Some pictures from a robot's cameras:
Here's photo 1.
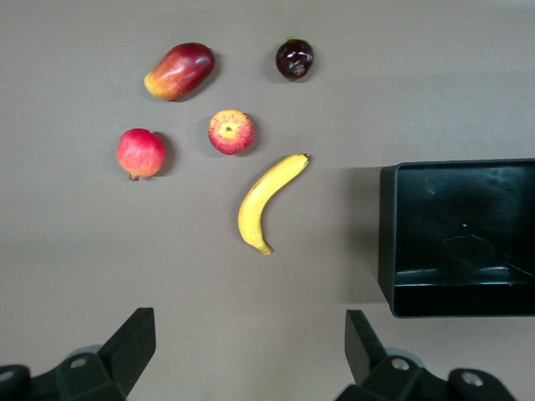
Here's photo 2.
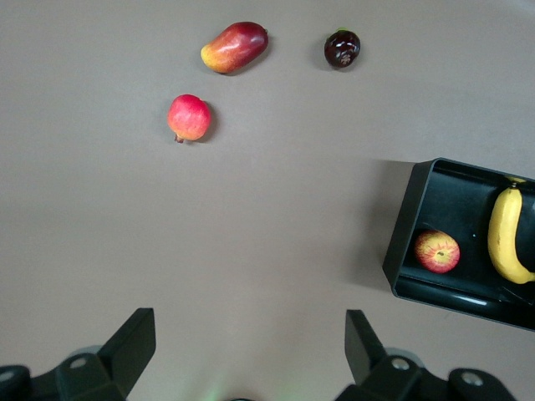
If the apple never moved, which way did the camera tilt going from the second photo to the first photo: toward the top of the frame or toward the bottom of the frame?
toward the bottom of the frame

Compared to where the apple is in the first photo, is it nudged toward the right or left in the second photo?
right

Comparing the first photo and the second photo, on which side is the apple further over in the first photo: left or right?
left

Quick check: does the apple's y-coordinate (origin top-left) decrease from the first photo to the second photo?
no

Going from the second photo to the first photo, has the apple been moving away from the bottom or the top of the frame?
the bottom

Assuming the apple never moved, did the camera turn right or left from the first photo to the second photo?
left

